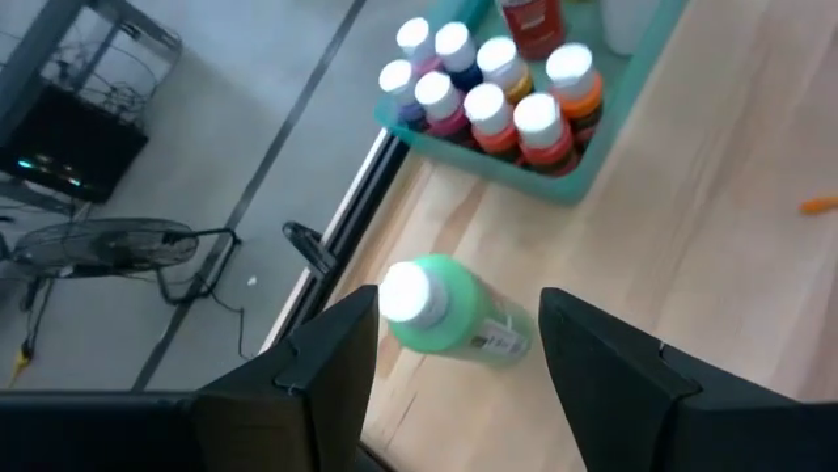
Is the white cap at x=571, y=72 less than 8.1 cm from the gripper's fingertips? Return a boolean. Answer: false
Is the green bottle at x=452, y=320 less than 5 cm from the gripper's fingertips? Return a boolean. Answer: false
Is the translucent green tray at x=621, y=96 less than 11 cm from the gripper's fingertips? Return a boolean. Answer: false
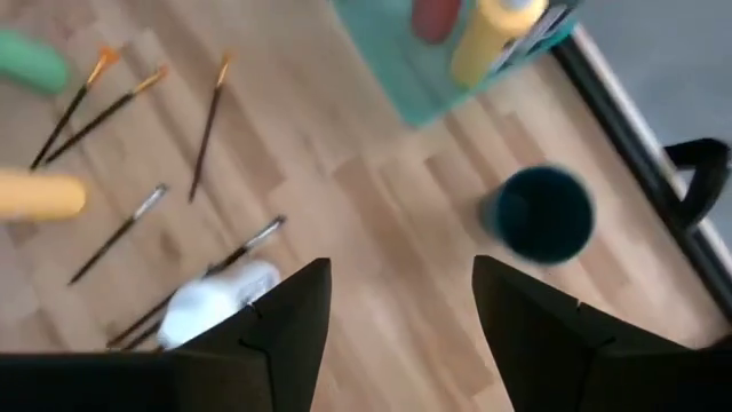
Is the ochre-yellow paint bottle at x=39, y=196 less than 30 cm from the gripper's fingertips? Return a boolean. Answer: false
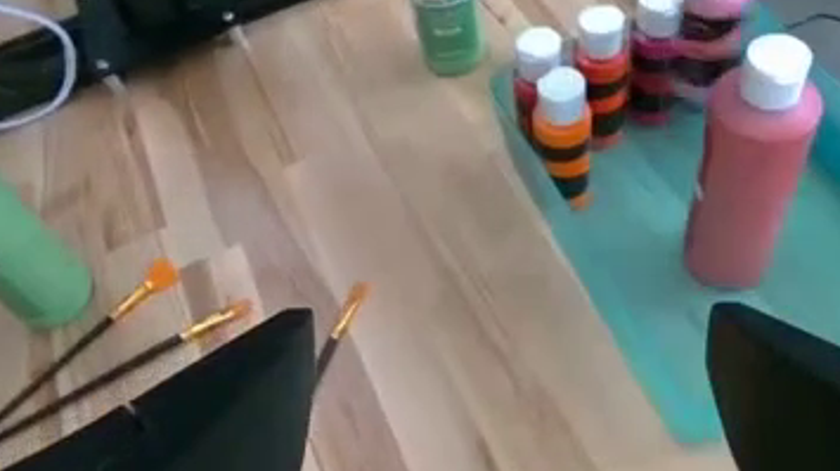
Is the red bottle at x=540, y=43 less than 80 cm from the gripper's fingertips? Return a boolean. Answer: true
